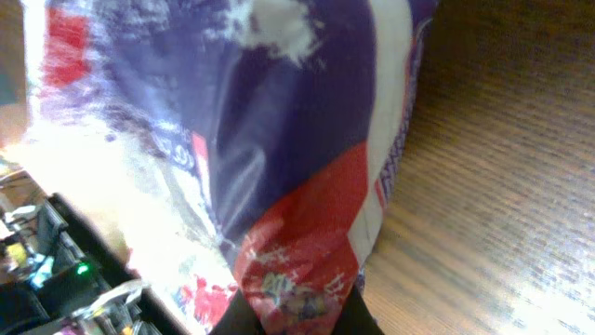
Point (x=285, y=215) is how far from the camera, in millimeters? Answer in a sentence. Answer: In this image, the depth of point (x=285, y=215) is roughly 64 mm.
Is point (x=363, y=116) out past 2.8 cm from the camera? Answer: Yes.
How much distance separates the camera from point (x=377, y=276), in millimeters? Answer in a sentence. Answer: In camera coordinates, point (x=377, y=276) has a depth of 129 mm.
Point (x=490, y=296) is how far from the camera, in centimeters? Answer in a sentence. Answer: The estimated depth of point (x=490, y=296) from the camera is 10.1 cm.
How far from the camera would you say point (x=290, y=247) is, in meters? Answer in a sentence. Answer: From where the picture was taken, point (x=290, y=247) is about 0.065 m away.
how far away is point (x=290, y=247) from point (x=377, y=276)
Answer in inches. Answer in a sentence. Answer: The distance separating point (x=377, y=276) and point (x=290, y=247) is roughly 3.1 in.
